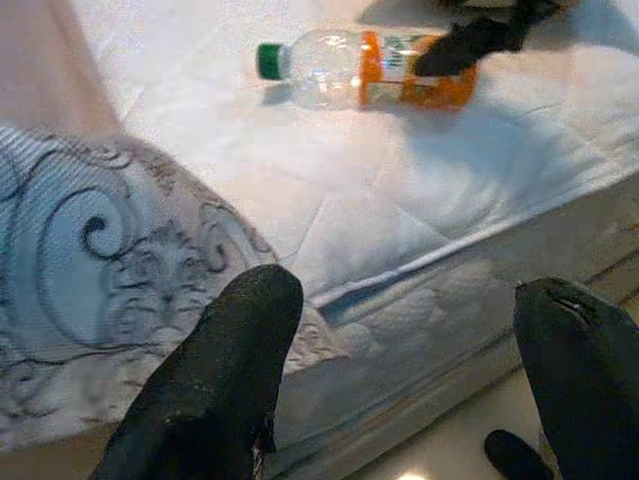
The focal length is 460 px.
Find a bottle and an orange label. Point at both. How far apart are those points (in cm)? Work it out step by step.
Bottle: at (334, 69), depth ≈ 39.1 cm
Orange label: at (390, 55), depth ≈ 36.6 cm
Gap across the image ≈ 4.6 cm
Depth gap = 39.1 - 36.6 = 2.5 cm
Distance = √(gap across the image² + depth gap²) = √(4.6² + 2.5²) = 5.2 cm
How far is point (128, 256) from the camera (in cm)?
18.2
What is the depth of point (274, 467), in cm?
49.5
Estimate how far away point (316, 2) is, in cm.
49.1
